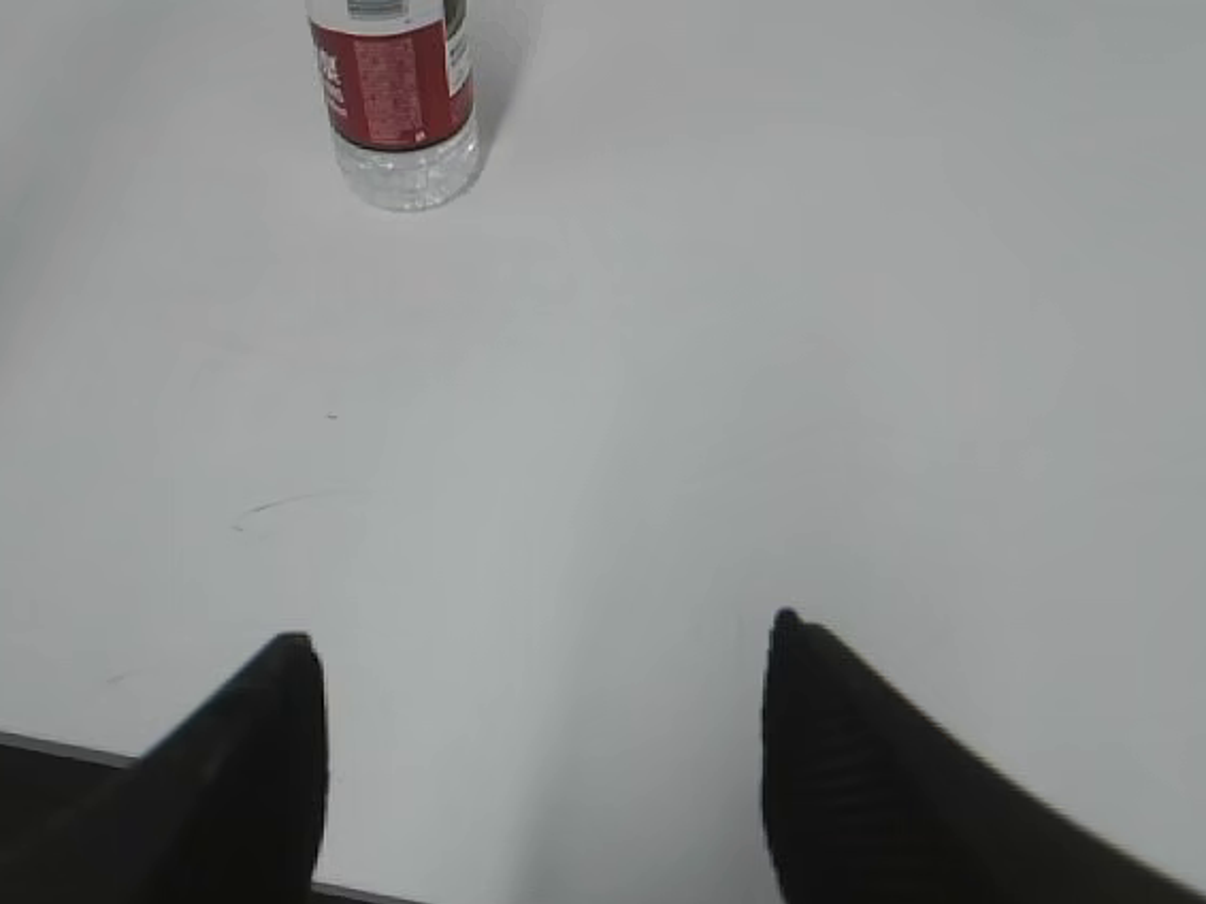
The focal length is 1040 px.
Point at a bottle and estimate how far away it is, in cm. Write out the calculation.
Position in the image: (395, 65)
Edge pixels: (328, 108), (472, 95)
Size in the image = √((472 - 328)² + (108 - 95)²) = 145 px
Physical size ≈ 6.1 cm
Distance = focal length · physical size / size in the image = 1040 · 6.1 / 145 = 43.8 cm
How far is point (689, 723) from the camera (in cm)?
32.7
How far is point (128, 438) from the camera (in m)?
0.395
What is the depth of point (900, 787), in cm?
8.7
